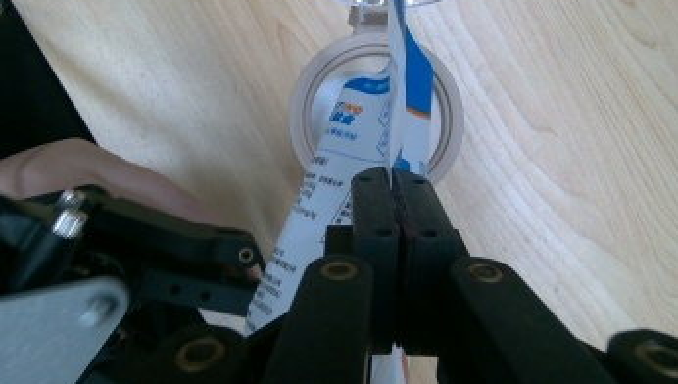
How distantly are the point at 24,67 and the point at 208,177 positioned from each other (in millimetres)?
171

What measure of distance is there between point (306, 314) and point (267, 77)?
0.238 m

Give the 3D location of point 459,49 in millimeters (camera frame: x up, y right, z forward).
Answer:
(96, 81, 283)

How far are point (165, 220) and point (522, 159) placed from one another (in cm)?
23.3

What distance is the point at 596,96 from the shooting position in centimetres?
28.8

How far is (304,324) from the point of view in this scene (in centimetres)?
6.1

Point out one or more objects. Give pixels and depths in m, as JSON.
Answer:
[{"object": "tape roll", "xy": [304, 87], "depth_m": 0.187}]

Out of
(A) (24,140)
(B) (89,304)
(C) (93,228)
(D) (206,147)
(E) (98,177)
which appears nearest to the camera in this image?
(B) (89,304)

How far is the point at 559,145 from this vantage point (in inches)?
11.30

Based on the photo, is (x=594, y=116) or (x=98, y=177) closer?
(x=98, y=177)

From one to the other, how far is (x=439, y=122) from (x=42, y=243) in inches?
6.04

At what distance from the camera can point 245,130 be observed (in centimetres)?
27.8

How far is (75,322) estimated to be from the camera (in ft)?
0.293

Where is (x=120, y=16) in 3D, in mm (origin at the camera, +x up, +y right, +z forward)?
(112, -139, 274)

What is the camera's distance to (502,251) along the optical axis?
0.941 feet

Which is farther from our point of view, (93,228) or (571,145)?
(571,145)

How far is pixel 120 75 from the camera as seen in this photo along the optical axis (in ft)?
0.902

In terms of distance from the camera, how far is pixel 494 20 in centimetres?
28.4
